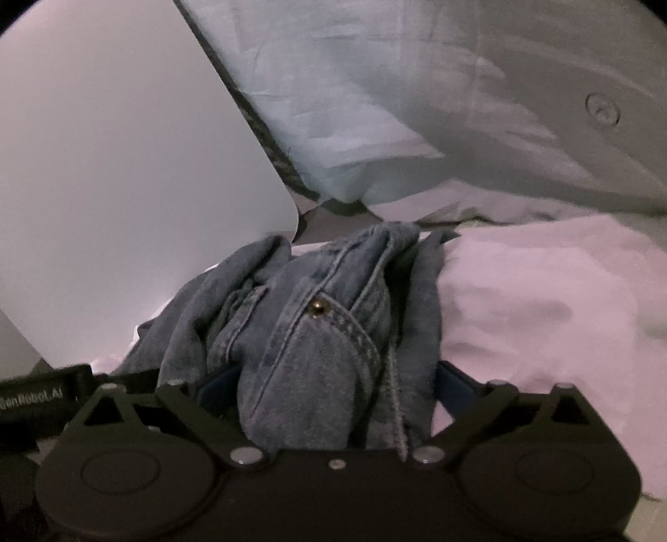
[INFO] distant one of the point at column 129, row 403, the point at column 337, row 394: The point at column 337, row 394.
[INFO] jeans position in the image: column 317, row 334
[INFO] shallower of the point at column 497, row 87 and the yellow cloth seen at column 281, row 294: Can't see any yellow cloth.
